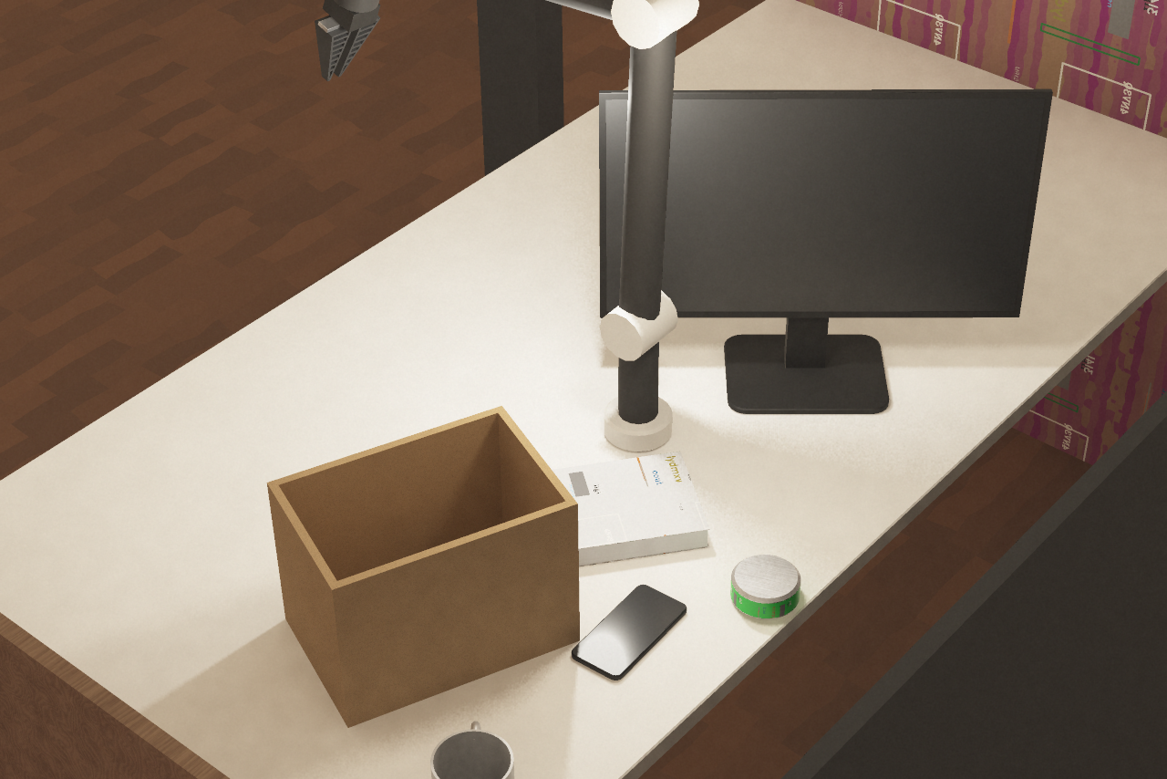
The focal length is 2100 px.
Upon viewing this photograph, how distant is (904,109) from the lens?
264.5cm

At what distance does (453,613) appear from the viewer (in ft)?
7.851

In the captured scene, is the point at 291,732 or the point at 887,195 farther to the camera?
the point at 887,195

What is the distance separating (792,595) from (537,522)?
1.180 feet

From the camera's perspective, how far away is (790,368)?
2.917 m

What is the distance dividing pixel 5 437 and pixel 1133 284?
2.089m

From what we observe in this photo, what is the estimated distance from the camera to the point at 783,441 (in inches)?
110.62

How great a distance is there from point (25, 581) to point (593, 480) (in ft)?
2.374

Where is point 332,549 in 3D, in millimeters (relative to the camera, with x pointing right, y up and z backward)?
(-300, -191, -2515)

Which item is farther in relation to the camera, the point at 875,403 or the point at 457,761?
the point at 875,403

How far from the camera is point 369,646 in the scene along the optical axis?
2.359 metres

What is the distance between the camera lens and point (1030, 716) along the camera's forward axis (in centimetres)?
225.1

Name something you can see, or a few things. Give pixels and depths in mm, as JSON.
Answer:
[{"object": "book", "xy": [635, 508], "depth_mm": 2662}, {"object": "mug", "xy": [472, 756], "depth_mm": 2319}]

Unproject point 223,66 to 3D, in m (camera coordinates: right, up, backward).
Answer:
(-0.857, 0.770, -5.011)

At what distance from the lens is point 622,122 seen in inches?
104.81

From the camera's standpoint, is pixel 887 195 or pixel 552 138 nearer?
pixel 887 195

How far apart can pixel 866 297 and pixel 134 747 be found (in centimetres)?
121.4

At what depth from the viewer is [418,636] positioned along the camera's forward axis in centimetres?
238.7
